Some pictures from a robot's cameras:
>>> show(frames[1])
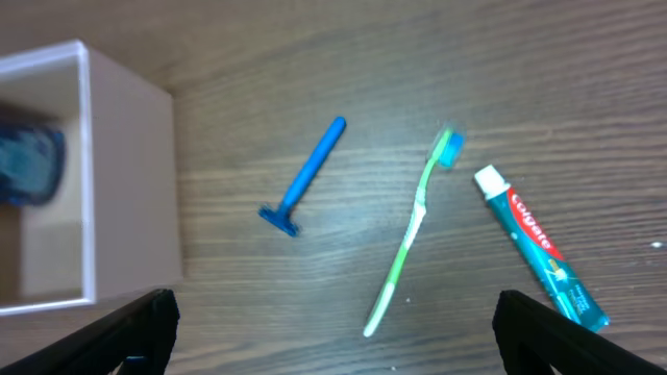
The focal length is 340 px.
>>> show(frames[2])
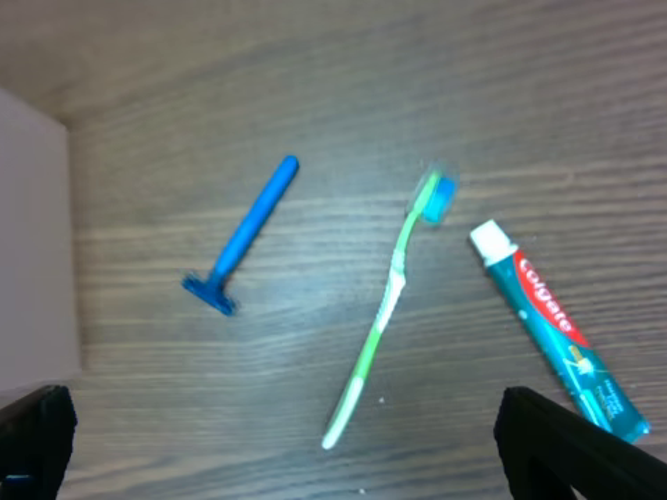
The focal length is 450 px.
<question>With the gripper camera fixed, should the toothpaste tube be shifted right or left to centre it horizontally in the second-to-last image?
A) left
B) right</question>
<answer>A) left</answer>
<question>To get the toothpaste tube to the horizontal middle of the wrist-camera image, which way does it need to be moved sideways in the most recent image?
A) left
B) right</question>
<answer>A) left</answer>
